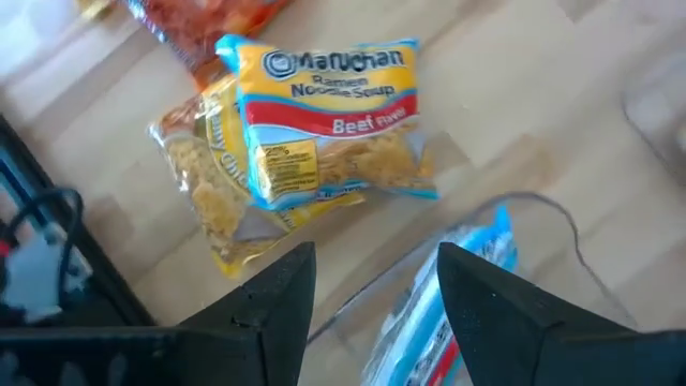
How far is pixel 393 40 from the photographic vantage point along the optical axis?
0.904 feet

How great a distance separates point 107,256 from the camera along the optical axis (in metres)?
0.288

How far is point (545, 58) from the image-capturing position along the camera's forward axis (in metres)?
0.268

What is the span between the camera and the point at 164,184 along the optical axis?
286 mm

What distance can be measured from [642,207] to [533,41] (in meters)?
0.153

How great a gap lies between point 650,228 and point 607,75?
0.122 metres

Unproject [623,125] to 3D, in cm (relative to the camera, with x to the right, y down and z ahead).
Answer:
(21.3, -5.5, 26.4)

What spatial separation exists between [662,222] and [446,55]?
0.686ft

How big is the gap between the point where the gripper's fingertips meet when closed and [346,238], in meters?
0.168

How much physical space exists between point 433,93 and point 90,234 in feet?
0.998

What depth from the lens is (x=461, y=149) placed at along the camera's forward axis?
27.2cm

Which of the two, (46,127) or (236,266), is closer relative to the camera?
(236,266)

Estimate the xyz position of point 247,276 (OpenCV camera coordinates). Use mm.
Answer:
(-80, 64, 282)

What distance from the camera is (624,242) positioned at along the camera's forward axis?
26.4 cm

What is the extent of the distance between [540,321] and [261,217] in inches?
8.12

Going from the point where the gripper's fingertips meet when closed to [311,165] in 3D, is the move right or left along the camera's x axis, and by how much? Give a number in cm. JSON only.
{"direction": "left", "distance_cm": 3.2}

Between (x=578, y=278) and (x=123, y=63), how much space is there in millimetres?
407

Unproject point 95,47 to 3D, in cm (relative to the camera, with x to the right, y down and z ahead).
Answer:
(-21.2, -12.7, 29.2)

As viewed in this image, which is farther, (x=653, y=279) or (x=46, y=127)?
(x=46, y=127)

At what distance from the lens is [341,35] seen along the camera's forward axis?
0.278m

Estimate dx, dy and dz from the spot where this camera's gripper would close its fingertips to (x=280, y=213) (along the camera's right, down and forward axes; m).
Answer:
(-0.056, -0.007, 0.133)

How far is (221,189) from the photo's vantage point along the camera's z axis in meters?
0.240

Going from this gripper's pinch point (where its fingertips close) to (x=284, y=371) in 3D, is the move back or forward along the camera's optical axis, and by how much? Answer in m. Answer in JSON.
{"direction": "back", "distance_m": 0.035}

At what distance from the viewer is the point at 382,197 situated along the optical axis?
0.904 feet
